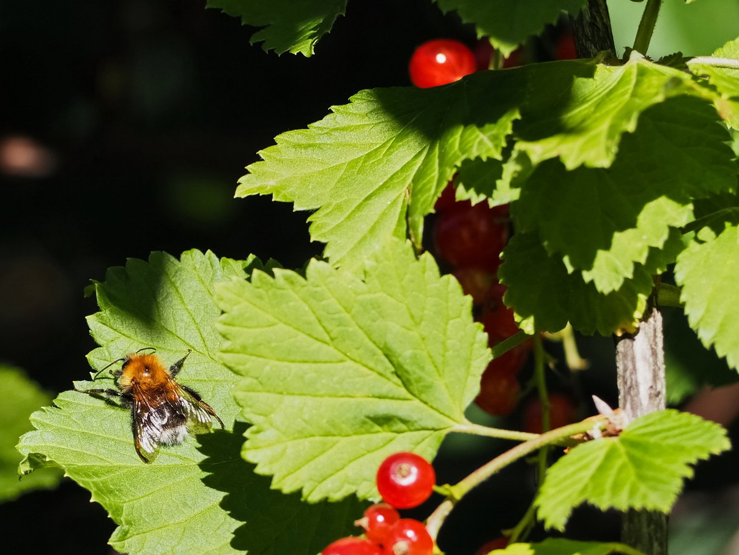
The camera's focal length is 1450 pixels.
closest to lens, the bumblebee at (159, 402) or point (534, 197):
point (534, 197)
point (604, 77) depth estimate:
0.16 m
sensor-to-point (561, 99) distance:
0.16 m
